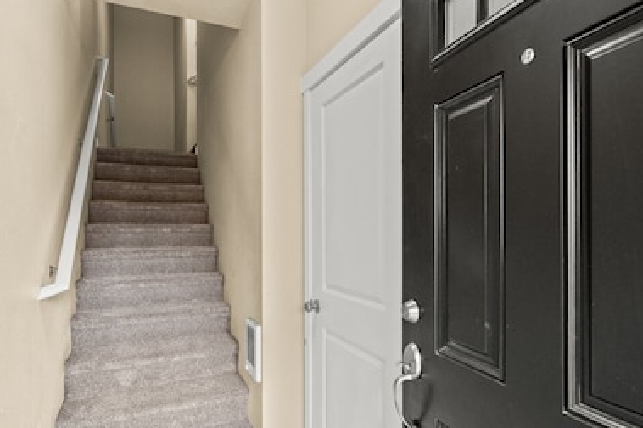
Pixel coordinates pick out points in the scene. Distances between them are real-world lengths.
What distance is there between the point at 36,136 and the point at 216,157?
153 cm

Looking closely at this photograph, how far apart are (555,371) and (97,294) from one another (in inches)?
103

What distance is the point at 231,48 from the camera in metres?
2.51

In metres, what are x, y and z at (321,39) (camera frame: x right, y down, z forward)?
(0.00, -0.83, 1.89)

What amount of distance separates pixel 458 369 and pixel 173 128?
17.3ft

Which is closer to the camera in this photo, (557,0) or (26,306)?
(557,0)

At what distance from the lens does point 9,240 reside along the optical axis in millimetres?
1250

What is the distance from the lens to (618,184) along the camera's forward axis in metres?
0.60

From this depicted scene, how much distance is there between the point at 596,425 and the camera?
0.63 metres

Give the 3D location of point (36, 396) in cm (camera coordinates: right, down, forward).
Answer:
(-107, 67, 155)

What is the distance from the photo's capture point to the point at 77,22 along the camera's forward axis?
2.41 meters

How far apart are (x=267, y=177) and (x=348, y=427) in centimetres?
117

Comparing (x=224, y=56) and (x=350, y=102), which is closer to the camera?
(x=350, y=102)

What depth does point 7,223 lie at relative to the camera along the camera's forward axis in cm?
124

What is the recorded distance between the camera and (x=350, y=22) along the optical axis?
5.38 feet

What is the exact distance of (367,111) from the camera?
5.04 ft

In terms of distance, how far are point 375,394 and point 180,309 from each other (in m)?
1.52

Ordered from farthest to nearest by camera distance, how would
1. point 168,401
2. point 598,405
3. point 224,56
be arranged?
point 224,56, point 168,401, point 598,405

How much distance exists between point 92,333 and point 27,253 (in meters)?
1.10

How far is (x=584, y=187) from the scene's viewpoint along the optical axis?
65 centimetres

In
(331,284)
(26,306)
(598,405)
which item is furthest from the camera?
(331,284)

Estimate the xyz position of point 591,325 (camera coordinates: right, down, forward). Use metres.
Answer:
(0.42, 0.17, 0.64)

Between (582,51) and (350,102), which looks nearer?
(582,51)
